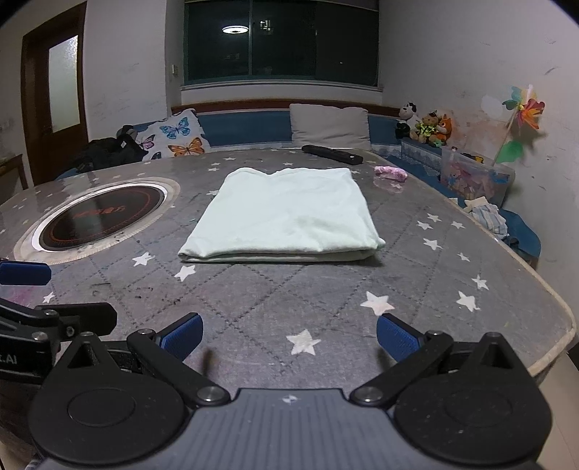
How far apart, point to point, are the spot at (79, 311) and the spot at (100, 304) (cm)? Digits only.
1.6
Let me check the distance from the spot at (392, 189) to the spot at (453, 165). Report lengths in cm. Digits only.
123.2
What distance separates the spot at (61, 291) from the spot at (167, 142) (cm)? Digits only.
164.1
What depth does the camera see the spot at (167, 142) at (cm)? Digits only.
154.3
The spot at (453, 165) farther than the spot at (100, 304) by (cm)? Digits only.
117.9
